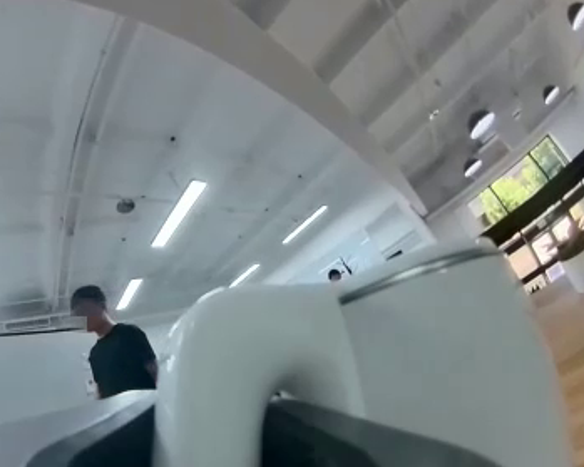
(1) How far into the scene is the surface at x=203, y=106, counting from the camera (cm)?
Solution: The depth is 268.2 centimetres.
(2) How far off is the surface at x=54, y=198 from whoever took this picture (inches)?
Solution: Depth: 80.6 inches.
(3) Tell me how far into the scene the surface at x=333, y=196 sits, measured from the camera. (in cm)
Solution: Maybe 628.4 centimetres.
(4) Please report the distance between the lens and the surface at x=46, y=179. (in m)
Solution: That's 1.838 metres.
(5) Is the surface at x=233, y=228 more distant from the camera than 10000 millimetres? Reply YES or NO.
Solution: NO
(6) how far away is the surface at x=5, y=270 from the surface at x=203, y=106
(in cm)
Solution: Looks like 365.0 centimetres.
